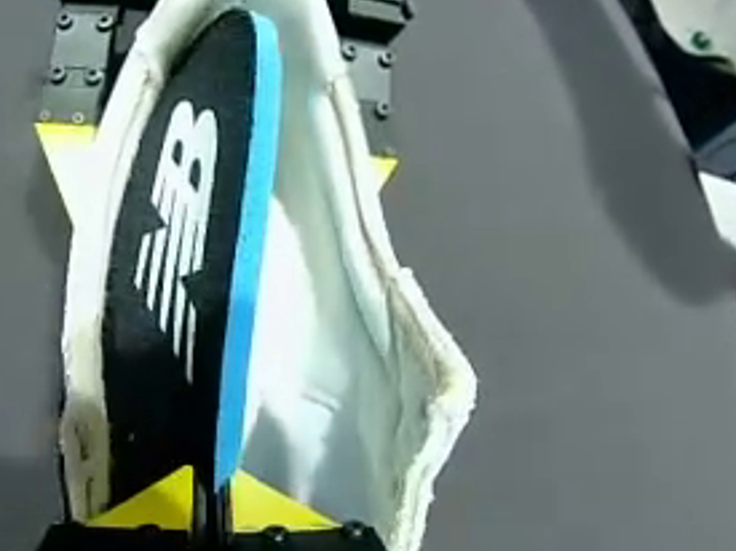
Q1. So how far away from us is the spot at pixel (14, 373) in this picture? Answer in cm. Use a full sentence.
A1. The distance from the camera to the spot at pixel (14, 373) is 17.0 centimeters.

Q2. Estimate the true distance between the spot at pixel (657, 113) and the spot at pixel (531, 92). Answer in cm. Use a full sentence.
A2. The distance from the spot at pixel (657, 113) to the spot at pixel (531, 92) is 14.5 centimeters.

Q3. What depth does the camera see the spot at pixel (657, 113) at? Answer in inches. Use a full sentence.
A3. The spot at pixel (657, 113) is at a depth of 15.7 inches.

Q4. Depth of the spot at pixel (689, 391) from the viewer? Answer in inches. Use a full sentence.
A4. The range from the camera to the spot at pixel (689, 391) is 11.9 inches.

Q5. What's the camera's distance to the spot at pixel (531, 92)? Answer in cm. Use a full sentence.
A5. The spot at pixel (531, 92) appears at a camera distance of 33.6 centimeters.

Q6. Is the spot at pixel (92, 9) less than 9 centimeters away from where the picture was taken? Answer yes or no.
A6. no

